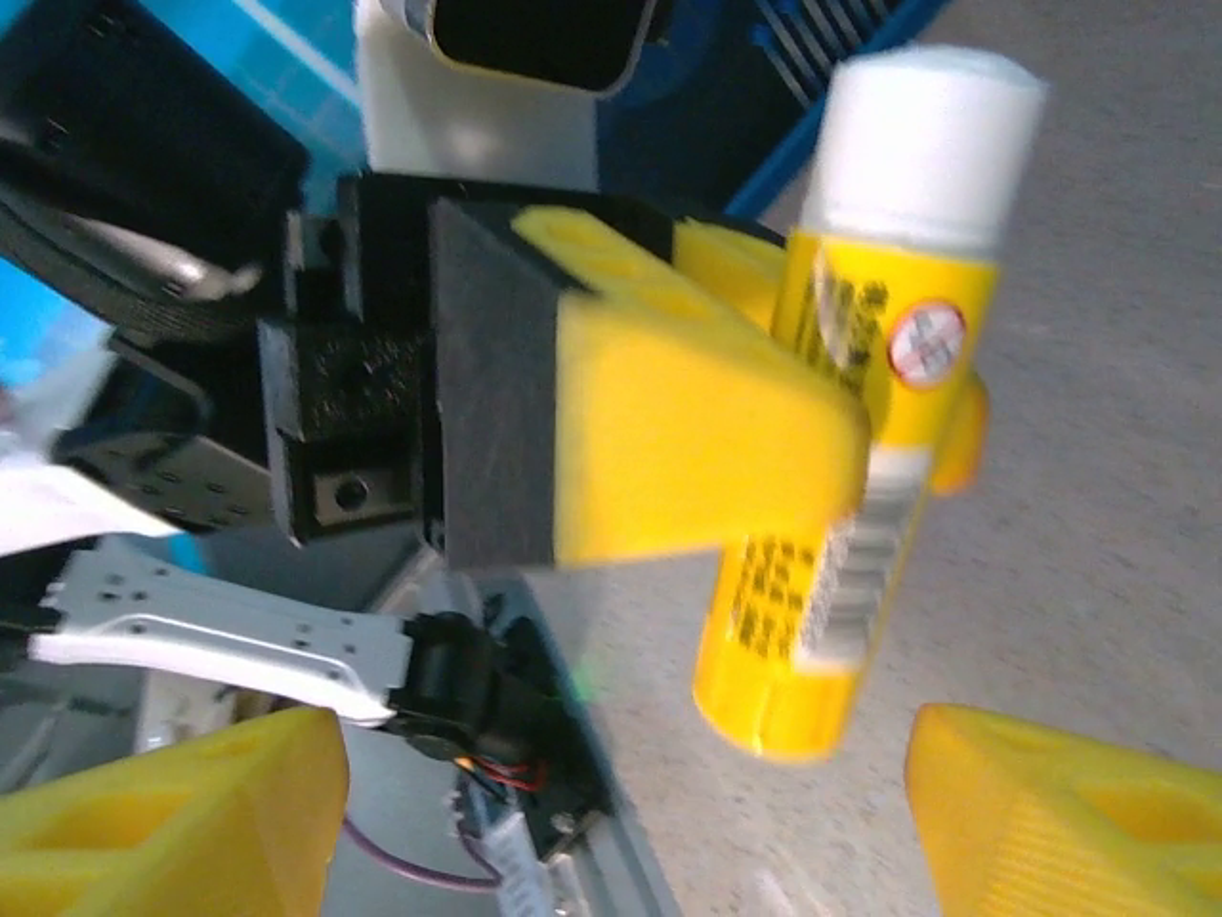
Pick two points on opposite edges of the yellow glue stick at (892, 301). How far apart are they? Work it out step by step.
True size ≈ 9.1 cm
Edges: (793, 759), (947, 48)
Size in pixels = √((947 - 793)² + (759 - 48)²) = 727 px
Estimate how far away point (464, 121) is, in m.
0.140
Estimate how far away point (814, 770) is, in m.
0.428
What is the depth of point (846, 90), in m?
0.082
